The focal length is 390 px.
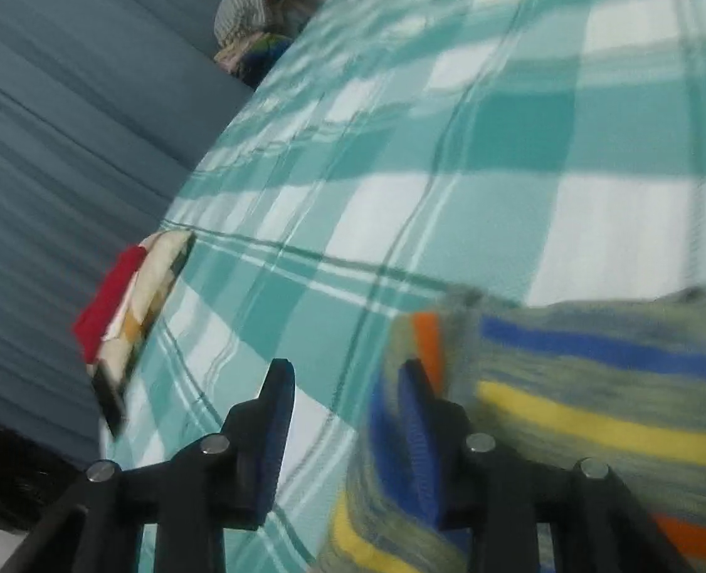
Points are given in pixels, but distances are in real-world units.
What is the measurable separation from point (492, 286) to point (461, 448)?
0.113m

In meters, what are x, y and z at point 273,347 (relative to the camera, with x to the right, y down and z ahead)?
(-0.062, 0.048, 0.295)

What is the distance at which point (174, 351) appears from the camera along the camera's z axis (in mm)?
465

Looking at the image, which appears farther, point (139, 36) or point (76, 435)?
point (76, 435)

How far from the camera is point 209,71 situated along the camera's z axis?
5.323ft

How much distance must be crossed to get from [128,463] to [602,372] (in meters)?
0.535

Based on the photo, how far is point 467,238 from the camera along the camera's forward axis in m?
0.202

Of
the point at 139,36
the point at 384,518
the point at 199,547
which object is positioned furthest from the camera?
the point at 139,36

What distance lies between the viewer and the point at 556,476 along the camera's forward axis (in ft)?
0.227

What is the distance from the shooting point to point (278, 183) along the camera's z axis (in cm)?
46.8

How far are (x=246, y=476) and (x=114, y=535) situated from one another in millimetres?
32

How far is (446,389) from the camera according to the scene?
0.152m

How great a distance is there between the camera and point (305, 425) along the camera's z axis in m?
0.229

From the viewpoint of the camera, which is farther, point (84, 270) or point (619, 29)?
point (84, 270)

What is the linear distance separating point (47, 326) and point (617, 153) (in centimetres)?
206.6

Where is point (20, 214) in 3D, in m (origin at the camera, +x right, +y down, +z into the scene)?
(-1.523, -0.314, 1.251)

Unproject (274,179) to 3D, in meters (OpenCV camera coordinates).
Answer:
(-0.102, -0.141, 0.486)

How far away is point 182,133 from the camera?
64.22 inches

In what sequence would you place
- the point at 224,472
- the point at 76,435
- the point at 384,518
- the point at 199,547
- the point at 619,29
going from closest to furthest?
the point at 199,547 → the point at 224,472 → the point at 384,518 → the point at 619,29 → the point at 76,435

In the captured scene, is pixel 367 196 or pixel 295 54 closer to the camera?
pixel 367 196

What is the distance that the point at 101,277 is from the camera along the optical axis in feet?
5.059

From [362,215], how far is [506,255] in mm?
133

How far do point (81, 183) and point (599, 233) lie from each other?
1.905m
